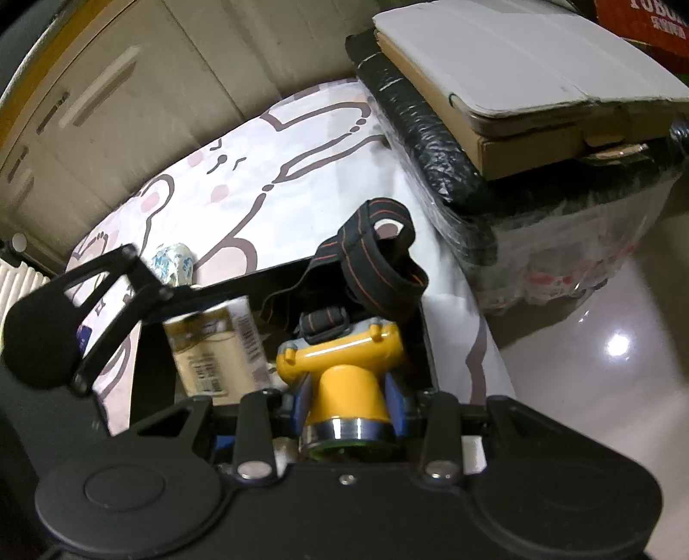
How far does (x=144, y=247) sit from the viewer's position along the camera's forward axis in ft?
1.17

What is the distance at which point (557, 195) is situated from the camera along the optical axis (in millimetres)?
148

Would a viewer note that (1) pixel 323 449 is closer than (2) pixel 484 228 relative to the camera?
Yes

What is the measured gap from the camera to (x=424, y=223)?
0.24 m

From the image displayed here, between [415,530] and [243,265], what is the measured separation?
0.27 meters

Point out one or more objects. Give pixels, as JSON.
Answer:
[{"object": "yellow headlamp", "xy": [345, 366]}, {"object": "black tray", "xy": [424, 340]}, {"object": "flat cardboard box", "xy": [526, 73]}]

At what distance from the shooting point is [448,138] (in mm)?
167

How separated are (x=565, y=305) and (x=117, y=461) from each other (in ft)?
1.26

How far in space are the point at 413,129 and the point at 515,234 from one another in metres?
0.09

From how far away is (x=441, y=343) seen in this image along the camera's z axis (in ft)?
0.66

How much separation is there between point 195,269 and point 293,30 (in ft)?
1.07

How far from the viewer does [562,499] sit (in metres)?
0.04

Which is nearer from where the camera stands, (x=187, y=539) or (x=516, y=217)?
(x=187, y=539)

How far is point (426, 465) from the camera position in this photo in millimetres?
57

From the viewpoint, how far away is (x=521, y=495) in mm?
44

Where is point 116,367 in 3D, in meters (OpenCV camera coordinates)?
(-0.265, 0.075, 0.280)

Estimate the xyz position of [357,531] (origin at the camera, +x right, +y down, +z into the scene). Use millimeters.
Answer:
(1, 36, 41)
